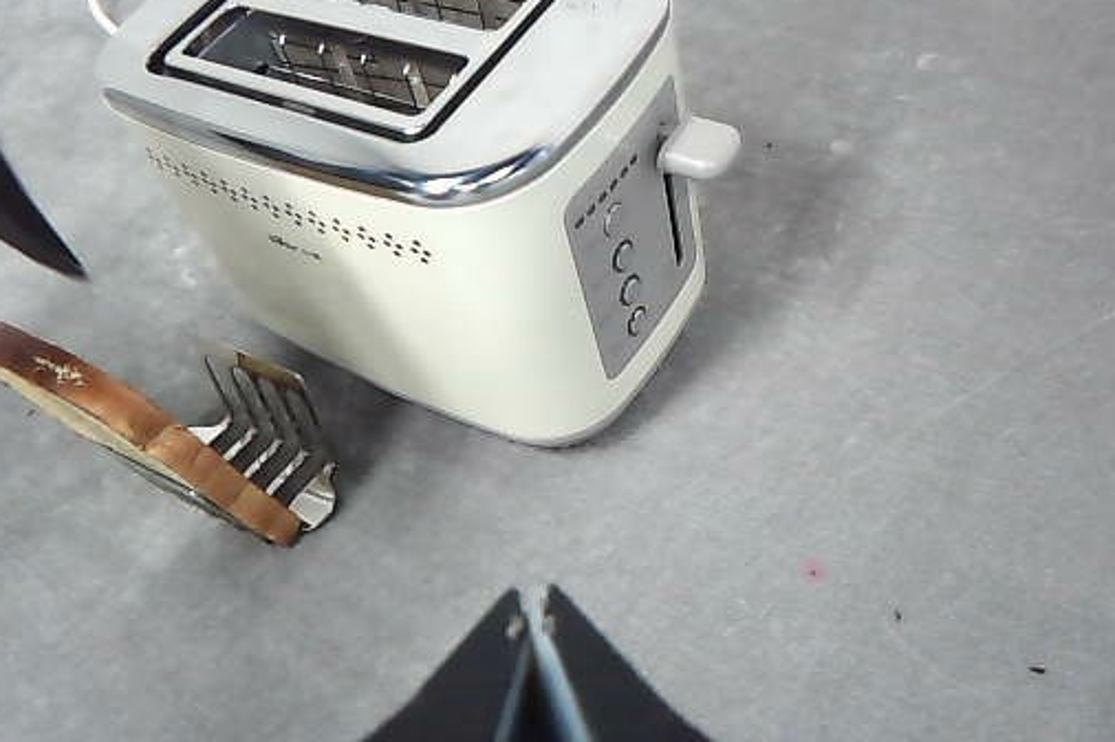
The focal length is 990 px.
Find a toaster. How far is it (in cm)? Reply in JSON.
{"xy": [430, 144], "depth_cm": 35.5}
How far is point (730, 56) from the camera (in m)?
0.633
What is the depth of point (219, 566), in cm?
49.3
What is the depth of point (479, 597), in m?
0.453
